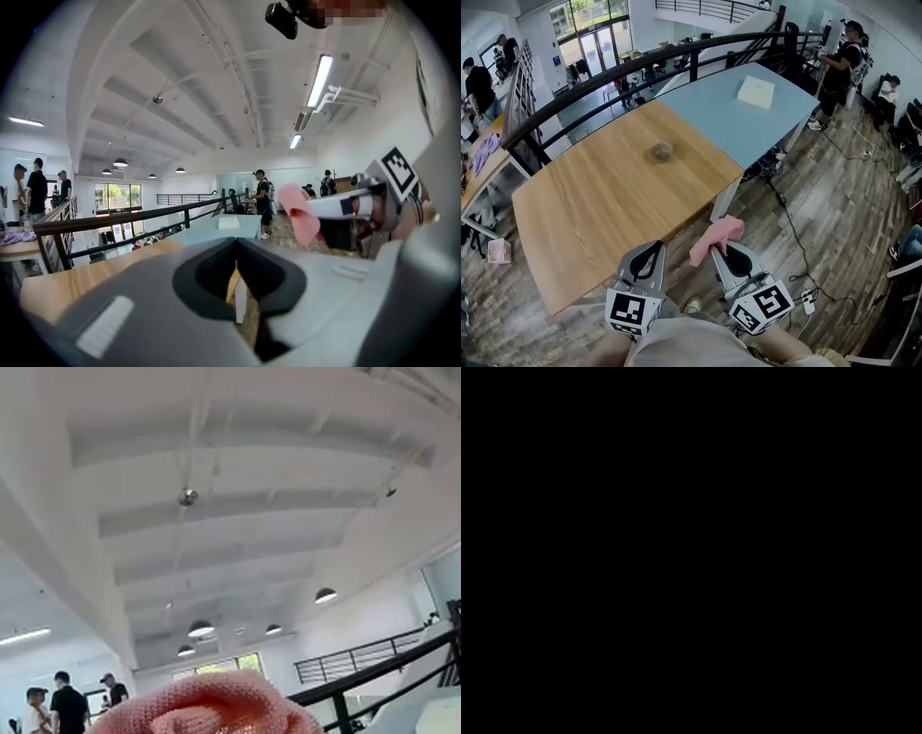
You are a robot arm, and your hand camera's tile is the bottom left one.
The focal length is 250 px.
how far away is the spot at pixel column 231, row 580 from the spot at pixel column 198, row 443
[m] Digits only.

4.46

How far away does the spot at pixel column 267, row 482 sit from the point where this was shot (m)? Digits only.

4.55

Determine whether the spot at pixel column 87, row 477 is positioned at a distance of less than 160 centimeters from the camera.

No

